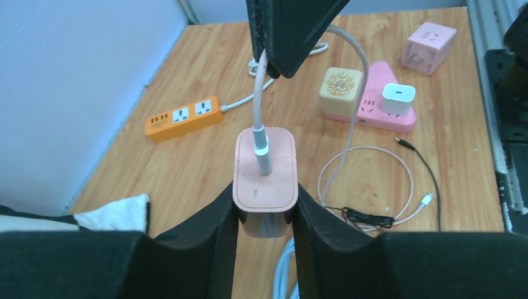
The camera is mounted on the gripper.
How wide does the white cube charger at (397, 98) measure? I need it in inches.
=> Around 1.6 inches across.
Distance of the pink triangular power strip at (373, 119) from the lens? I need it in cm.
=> Looks like 43.8 centimetres.
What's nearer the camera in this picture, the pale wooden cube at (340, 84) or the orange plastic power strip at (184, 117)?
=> It's the pale wooden cube.
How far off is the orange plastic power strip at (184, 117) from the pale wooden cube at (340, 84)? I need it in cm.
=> roughly 30.9 centimetres
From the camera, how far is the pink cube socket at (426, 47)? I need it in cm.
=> Roughly 45.5 centimetres from the viewpoint.
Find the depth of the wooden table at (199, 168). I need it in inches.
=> Roughly 19.7 inches.
